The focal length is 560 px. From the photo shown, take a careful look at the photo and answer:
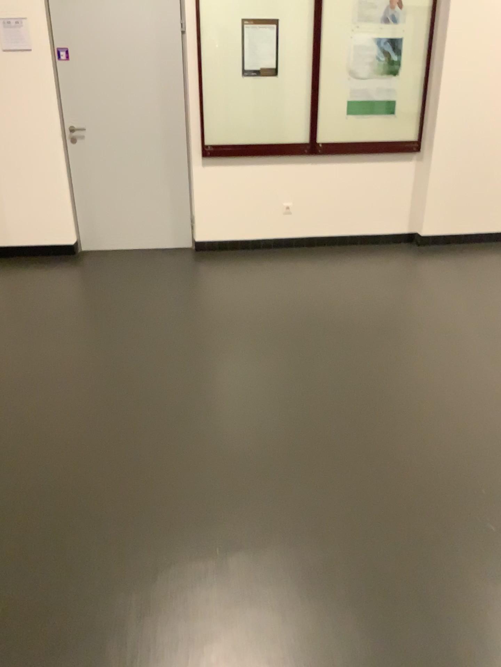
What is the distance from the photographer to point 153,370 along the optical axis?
2885 mm

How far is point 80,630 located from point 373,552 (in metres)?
0.90

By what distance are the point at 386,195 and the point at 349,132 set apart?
64cm

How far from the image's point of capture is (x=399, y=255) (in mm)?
4641

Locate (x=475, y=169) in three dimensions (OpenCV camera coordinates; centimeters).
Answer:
(194, -135, 480)

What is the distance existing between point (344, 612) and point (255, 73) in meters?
3.96

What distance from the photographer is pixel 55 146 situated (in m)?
4.45

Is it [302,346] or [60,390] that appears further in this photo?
[302,346]

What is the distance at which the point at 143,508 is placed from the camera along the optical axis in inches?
77.9

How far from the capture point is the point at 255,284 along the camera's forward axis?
403 cm

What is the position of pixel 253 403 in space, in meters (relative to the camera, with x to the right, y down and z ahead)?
(0.02, 0.36, 2.59)

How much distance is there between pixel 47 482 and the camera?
2105mm

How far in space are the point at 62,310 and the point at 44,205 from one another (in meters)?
1.45

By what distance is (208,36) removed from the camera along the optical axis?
167 inches

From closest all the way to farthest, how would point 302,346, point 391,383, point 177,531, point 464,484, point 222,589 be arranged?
point 222,589 → point 177,531 → point 464,484 → point 391,383 → point 302,346

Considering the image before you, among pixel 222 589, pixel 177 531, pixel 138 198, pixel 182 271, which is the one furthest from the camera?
pixel 138 198

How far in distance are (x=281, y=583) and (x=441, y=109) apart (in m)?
4.08

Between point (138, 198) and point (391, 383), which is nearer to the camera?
point (391, 383)

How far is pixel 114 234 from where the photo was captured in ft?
16.1

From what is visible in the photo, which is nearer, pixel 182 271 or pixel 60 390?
pixel 60 390

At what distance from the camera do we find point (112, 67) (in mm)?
4371

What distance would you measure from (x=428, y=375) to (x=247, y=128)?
8.88 ft

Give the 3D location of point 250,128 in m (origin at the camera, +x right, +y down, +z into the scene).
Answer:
(0.01, -1.62, 4.55)
